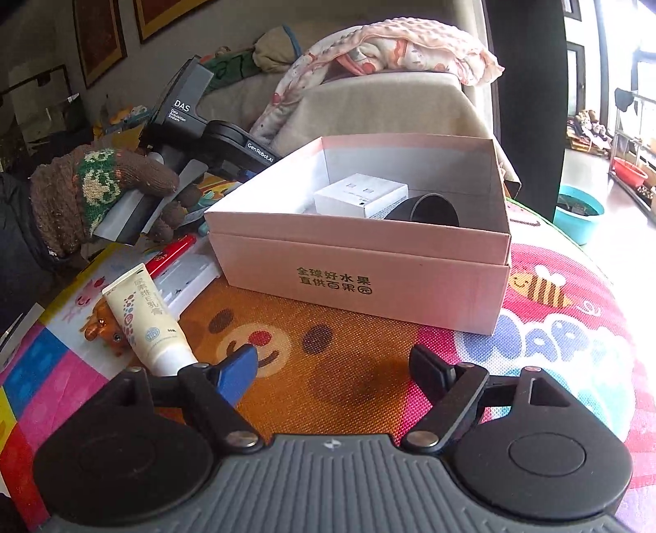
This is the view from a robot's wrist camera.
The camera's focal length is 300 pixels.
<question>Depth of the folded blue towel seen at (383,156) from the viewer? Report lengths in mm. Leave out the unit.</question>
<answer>not in frame</answer>
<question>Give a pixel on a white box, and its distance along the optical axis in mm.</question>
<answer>(361,199), 268 millimetres</answer>
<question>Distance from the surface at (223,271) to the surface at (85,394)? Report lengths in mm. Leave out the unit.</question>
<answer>155</answer>
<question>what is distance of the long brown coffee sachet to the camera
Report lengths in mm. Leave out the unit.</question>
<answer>can't see any long brown coffee sachet</answer>
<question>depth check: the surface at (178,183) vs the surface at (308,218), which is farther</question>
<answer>surface at (178,183)</answer>
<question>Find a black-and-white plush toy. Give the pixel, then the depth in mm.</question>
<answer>not found</answer>
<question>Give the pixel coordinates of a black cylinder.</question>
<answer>(431,209)</answer>
